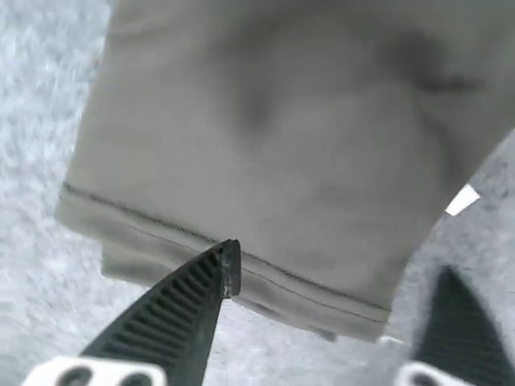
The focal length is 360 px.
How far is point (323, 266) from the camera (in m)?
0.201
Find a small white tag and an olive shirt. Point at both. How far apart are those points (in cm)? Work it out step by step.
Small white tag: at (463, 200), depth ≈ 18.2 cm
Olive shirt: at (282, 121), depth ≈ 16.9 cm
Difference across the image ≈ 9.8 cm
Depth difference = 18.2 - 16.9 = 1.3 cm
Straight-line distance = √(difference across the image² + depth difference²) = √(9.8² + 1.3²) = 9.9 cm
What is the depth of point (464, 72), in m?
0.151
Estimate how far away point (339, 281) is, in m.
0.204
